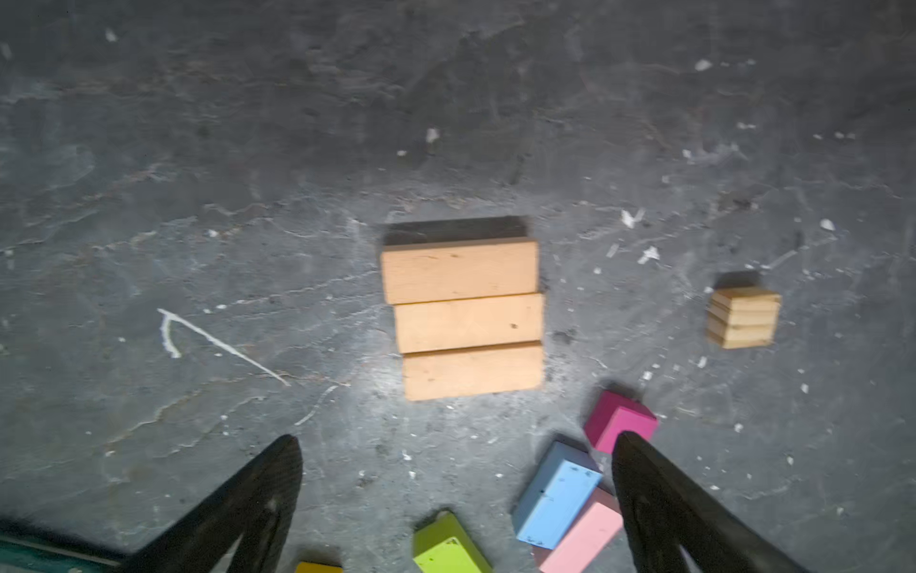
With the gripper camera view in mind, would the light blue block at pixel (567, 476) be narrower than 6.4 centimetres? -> Yes
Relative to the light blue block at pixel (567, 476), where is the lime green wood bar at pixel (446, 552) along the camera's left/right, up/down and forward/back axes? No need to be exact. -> Left by 7 centimetres, down by 5 centimetres, forward by 0 centimetres
